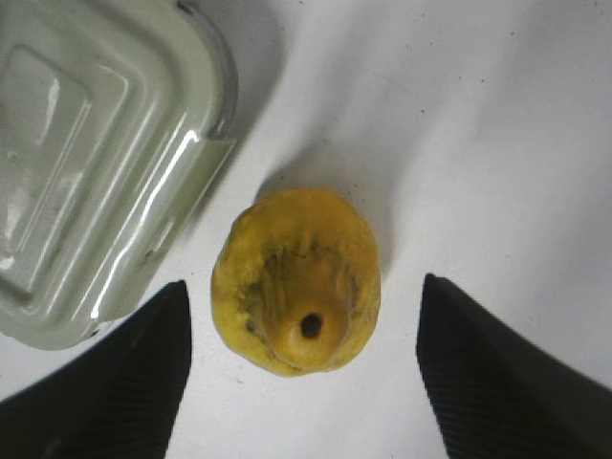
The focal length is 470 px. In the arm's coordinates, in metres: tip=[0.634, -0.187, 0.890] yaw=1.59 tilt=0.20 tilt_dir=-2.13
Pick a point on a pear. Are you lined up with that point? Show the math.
Pear: pixel (297, 277)
Going straight down, the gripper lands at: (308, 293)
Error right in the image ≈ -0.004 m
Error up in the image ≈ 0.001 m
Image right, in the arm's axes = (cos(yaw), sin(yaw)) = (cos(1.59), sin(1.59)) = (-0.019, 1.000)
Image up, in the arm's axes = (-sin(yaw), cos(yaw)) = (-1.000, -0.019)
Move = error right × image right + error up × image up = -0.004 × (-0.019, 1.000) + 0.001 × (-1.000, -0.019) = (-0.001, -0.004) m
Goal = tip + move = (0.634, -0.187) + (-0.001, -0.004) = (0.633, -0.191) m
Distance to move = √((-0.001)² + (-0.004)²) = 0.004 m
Lined up (within 0.02 m)? 0.004 < 0.02, so yes
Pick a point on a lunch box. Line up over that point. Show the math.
Lunch box: pixel (87, 143)
Going straight down, the gripper lands at: (308, 293)
Error right in the image ≈ -0.075 m
Error up in the image ≈ 0.035 m
Image right, in the arm's axes = (cos(yaw), sin(yaw)) = (cos(1.59), sin(1.59)) = (-0.019, 1.000)
Image up, in the arm's axes = (-sin(yaw), cos(yaw)) = (-1.000, -0.019)
Move = error right × image right + error up × image up = -0.075 × (-0.019, 1.000) + 0.035 × (-1.000, -0.019) = (-0.034, -0.076) m
Goal = tip + move = (0.634, -0.187) + (-0.034, -0.076) = (0.600, -0.263) m
Distance to move = √((-0.034)² + (-0.076)²) = 0.083 m
Lined up to begin with (within 0.02 m)? 0.083 ≥ 0.02, so no
